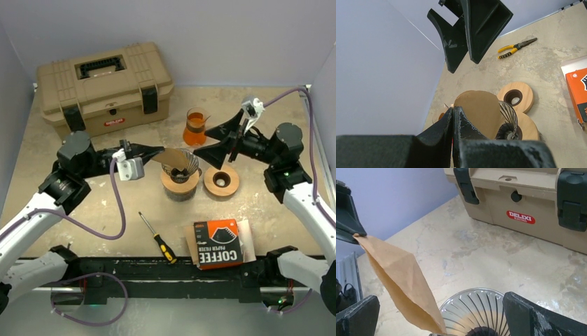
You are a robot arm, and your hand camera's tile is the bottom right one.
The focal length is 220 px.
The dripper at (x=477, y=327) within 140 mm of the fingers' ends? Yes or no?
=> No
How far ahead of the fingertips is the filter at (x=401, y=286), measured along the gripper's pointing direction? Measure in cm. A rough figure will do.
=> 3 cm.
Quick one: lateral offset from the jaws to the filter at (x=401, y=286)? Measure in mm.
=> That's 32 mm left.
